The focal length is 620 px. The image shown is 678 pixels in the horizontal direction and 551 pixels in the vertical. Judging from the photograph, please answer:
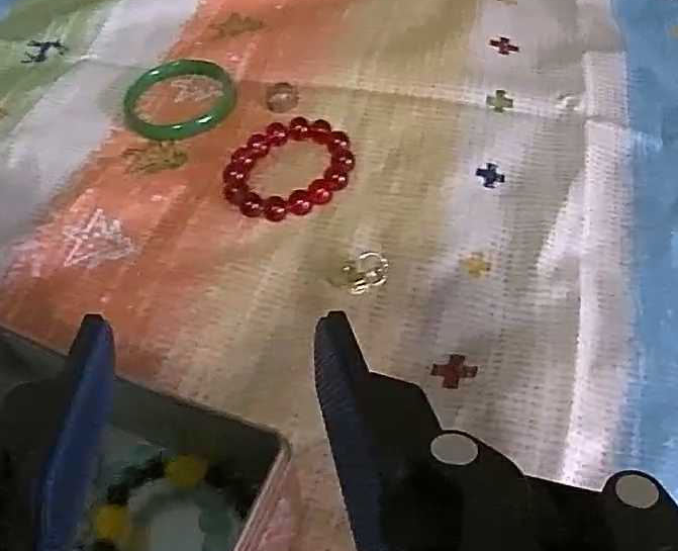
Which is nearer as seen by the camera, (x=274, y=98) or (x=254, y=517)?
(x=254, y=517)

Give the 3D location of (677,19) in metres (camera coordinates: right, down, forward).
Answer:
(0.270, -0.180, 0.398)

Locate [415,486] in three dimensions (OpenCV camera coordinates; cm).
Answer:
(1.1, 2.8, 7.8)

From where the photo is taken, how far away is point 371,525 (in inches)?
2.91

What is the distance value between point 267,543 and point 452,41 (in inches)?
12.90

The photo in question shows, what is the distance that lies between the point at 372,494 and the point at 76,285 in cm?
25.7

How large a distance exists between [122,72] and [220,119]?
9.6 centimetres

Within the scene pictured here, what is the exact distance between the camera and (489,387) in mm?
256

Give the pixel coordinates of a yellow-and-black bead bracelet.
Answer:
[147, 535]

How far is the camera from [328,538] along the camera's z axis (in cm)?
22.3

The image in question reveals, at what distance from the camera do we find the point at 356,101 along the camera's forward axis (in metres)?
0.362

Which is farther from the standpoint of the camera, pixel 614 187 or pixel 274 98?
pixel 274 98

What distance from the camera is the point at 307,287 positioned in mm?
293

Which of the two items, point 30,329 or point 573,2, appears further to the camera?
point 573,2

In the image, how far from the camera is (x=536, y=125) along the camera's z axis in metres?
0.341

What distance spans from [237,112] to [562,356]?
9.22 inches

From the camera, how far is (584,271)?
0.944ft

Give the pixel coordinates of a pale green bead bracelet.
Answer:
(195, 547)

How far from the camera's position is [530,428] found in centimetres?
24.2
